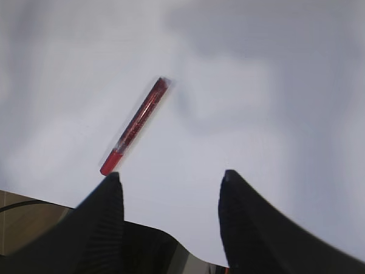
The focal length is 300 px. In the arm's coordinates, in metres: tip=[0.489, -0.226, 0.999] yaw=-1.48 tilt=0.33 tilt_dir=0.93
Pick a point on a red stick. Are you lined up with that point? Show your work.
Red stick: pixel (135, 125)
Going straight down, the gripper lands at: (213, 102)
Gap right in the picture ~ -0.083 m
Gap up in the picture ~ -0.028 m
Picture right, in the arm's axes = (cos(yaw), sin(yaw)) = (cos(-1.48), sin(-1.48)) = (0.091, -0.996)
Picture up, in the arm's axes = (-sin(yaw), cos(yaw)) = (0.996, 0.091)
Move = gap right * picture right + gap up * picture up = -0.083 * (0.091, -0.996) + (-0.028) * (0.996, 0.091) = (-0.035, 0.080) m
Target = tip + move = (0.489, -0.226) + (-0.035, 0.080) = (0.454, -0.146) m
Distance to move = sqrt((-0.035)**2 + 0.080**2) = 0.087 m
Lined up (within 0.02 m)? 0.087 >= 0.02, so no
